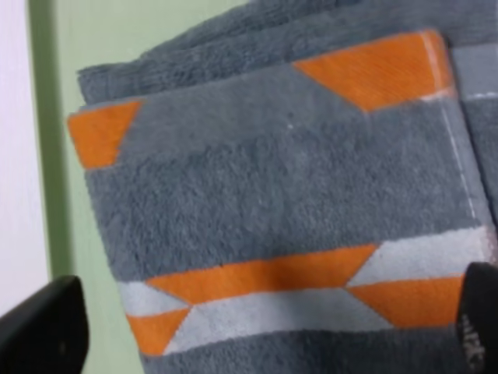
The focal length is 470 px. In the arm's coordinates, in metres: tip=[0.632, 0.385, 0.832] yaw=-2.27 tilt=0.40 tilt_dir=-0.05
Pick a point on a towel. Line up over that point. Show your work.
Towel: pixel (292, 216)
Spot straight below the gripper: (300, 256)
Gap right in the image: about -0.002 m
Gap up in the image: about 0.015 m
Image right, in the arm's axes = (cos(yaw), sin(yaw)) = (cos(-2.27), sin(-2.27)) = (-0.644, -0.765)
Image up, in the arm's axes = (-sin(yaw), cos(yaw)) = (0.765, -0.644)
Move = gap right * image right + gap up * image up = -0.002 * (-0.644, -0.765) + 0.015 * (0.765, -0.644) = (0.013, -0.008) m
New position = tip + move = (0.632, 0.385) + (0.013, -0.008) = (0.645, 0.377) m
Distance to move = sqrt(0.013^2 + (-0.008)^2) = 0.015 m
Lined up to begin with (within 0.02 m)? 0.015 < 0.02, so yes
